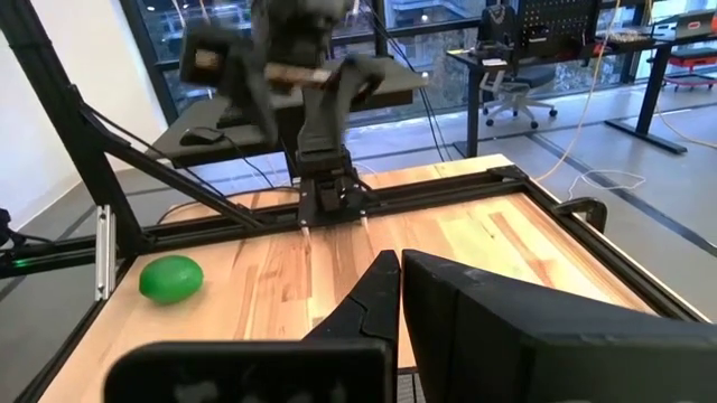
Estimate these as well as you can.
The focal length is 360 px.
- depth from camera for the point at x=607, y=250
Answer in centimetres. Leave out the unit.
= 50.5
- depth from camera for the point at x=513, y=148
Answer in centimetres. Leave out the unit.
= 293.5
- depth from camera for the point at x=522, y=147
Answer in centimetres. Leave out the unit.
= 293.8
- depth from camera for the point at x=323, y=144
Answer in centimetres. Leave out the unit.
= 60.6
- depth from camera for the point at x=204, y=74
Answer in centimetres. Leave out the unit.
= 29.4
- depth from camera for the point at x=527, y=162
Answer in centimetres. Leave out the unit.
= 269.6
